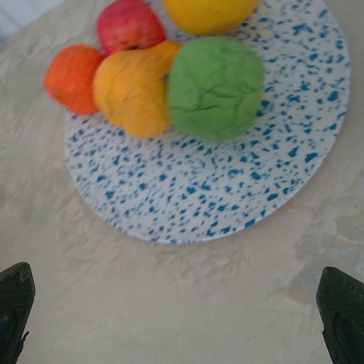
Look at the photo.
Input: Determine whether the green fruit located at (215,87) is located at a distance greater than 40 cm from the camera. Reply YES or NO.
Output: NO
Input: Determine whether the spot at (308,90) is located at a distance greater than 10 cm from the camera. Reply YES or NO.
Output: YES
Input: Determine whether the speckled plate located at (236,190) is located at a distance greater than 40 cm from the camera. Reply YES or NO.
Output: NO
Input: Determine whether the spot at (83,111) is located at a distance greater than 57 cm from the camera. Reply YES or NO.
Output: NO
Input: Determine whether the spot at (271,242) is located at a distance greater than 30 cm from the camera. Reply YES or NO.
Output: NO
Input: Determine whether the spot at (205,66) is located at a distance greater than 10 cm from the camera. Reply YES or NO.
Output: YES
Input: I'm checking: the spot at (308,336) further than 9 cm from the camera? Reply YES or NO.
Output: YES
